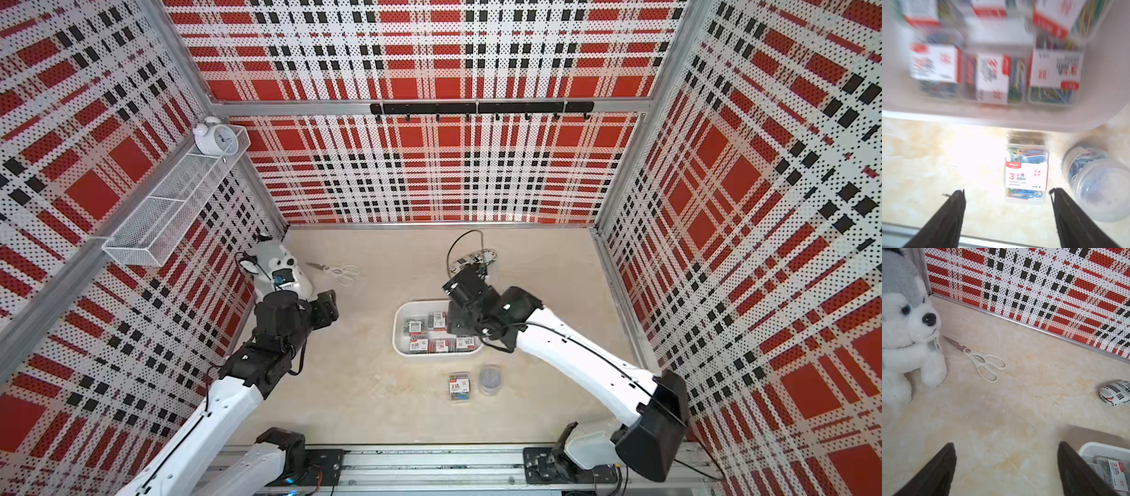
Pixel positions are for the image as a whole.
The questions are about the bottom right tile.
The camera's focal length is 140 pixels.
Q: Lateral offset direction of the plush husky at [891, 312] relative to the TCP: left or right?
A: Left
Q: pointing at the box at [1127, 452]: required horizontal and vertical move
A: Right by 24.6 cm, then down by 17.8 cm
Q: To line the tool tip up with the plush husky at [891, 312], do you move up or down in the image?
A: Up
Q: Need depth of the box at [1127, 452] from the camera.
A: Around 28.2 cm
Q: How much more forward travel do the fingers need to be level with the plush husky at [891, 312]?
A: Around 11.5 cm
